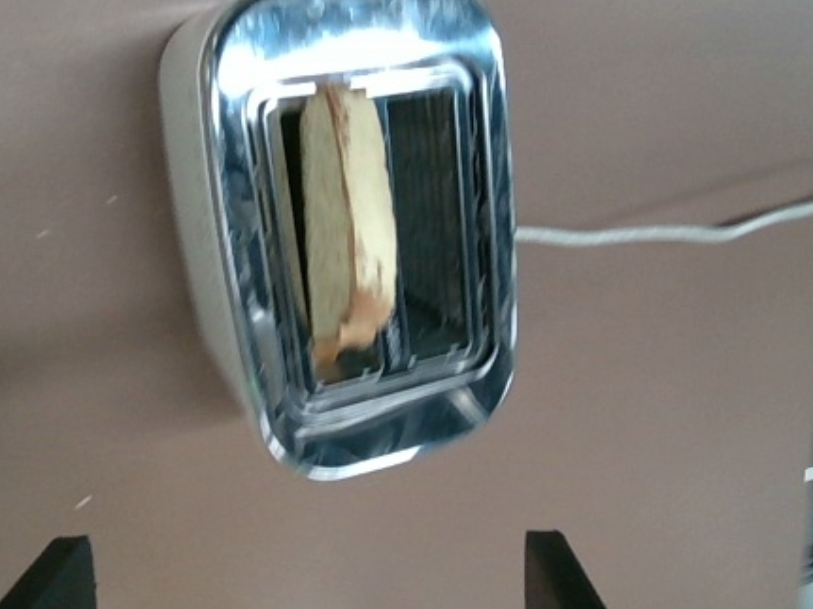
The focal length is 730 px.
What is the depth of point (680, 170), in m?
0.642
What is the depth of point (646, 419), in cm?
70.5
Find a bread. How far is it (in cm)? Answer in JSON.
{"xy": [344, 164], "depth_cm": 29.4}
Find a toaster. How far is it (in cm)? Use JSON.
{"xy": [402, 34], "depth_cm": 33.1}
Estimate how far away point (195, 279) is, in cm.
45.0
